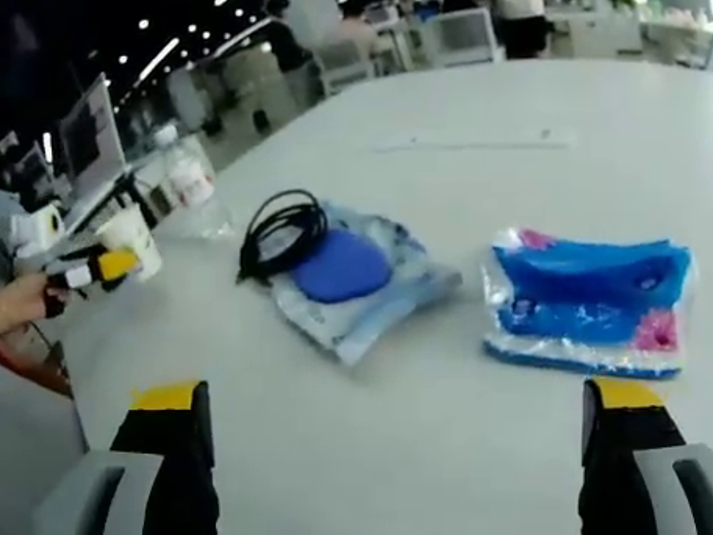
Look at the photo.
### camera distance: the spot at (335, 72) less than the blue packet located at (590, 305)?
No

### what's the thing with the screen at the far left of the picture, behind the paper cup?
it looks like an open laptop.

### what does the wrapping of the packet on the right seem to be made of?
it looks like shiny, see-through plastic.

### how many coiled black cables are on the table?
there's one coiled black cable on the table.

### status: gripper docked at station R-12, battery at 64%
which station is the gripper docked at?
it's docked at station R-12.

